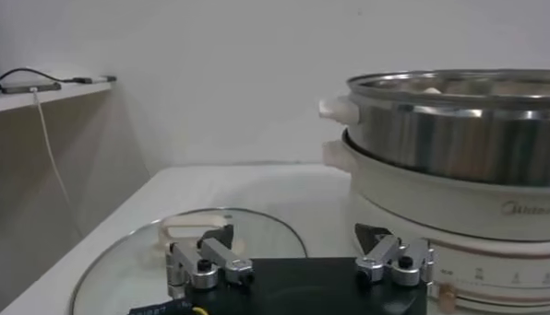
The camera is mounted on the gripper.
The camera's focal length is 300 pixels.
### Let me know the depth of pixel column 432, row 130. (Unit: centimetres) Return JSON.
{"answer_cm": 26.1}

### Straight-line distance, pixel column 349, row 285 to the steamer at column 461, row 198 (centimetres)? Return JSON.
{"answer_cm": 17.9}

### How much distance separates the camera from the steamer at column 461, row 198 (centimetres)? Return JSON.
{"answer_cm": 26.6}

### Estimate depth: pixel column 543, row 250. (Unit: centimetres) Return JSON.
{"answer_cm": 26.3}

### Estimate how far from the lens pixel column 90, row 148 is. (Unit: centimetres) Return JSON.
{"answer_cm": 75.5}

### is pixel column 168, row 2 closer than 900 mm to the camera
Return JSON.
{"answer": true}

